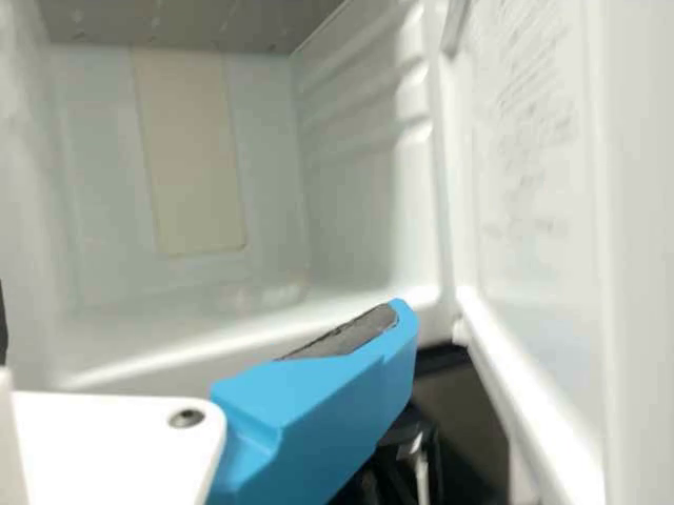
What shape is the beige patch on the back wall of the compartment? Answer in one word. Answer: Rectangular
Where along the depth axis is the spot at pixel [286, 71], counting from the camera? Answer in cm. Answer: 56.3 centimeters.
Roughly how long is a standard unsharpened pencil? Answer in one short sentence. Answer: A standard unsharpened pencil is about 19 centimetres long.
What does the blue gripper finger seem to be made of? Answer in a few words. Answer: Plastic, with a dark grey pad
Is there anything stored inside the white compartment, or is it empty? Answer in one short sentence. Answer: The part of the compartment in view looks empty.
The spot at pixel [422, 468] and the beige panel @ [191, 158]: which one is nearer to the camera? Answer: Going with the spot at pixel [422, 468].
which is nearer, the spot at pixel [439, 202] or the spot at pixel [222, 107] Answer: The spot at pixel [439, 202] sits closer.
